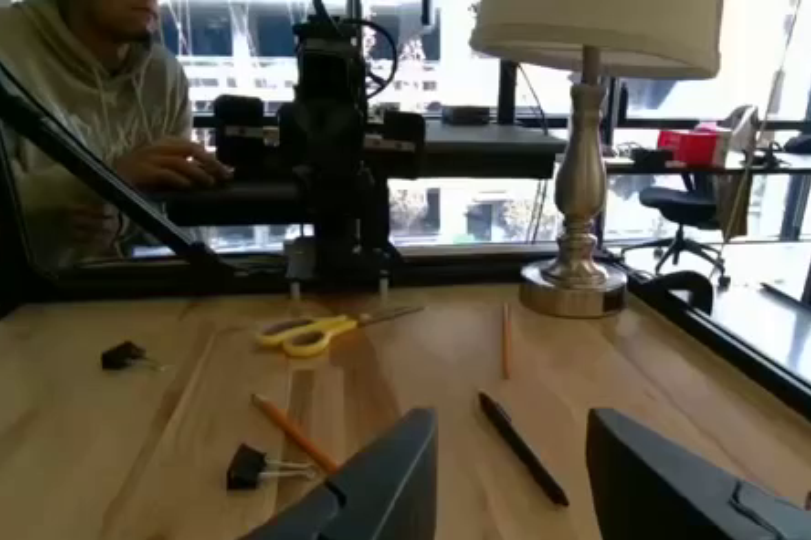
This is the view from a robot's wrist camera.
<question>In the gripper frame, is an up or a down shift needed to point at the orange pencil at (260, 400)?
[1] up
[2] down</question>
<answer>[2] down</answer>
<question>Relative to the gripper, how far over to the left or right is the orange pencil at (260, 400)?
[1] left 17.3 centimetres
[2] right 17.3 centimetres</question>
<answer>[1] left 17.3 centimetres</answer>
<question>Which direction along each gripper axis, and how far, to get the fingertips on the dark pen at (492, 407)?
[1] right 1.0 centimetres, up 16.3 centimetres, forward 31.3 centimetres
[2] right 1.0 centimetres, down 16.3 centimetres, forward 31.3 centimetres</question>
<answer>[2] right 1.0 centimetres, down 16.3 centimetres, forward 31.3 centimetres</answer>
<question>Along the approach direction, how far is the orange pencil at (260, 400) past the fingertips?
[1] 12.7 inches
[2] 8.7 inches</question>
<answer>[1] 12.7 inches</answer>
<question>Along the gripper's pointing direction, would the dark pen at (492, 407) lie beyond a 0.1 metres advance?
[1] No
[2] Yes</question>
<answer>[2] Yes</answer>
